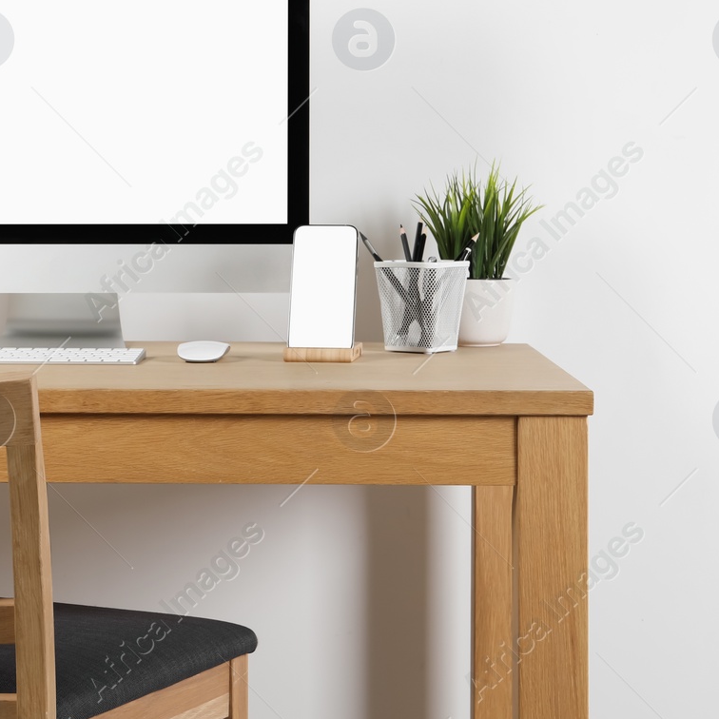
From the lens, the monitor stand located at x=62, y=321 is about 1.87 meters away.
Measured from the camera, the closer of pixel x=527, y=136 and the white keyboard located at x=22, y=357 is the white keyboard located at x=22, y=357.
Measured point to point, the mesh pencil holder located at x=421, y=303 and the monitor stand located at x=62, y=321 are 0.44 meters apart.
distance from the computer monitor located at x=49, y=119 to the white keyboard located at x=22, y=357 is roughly 0.30 meters
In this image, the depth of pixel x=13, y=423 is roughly 1.26 meters.
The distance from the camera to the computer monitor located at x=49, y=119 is 1.81 meters.
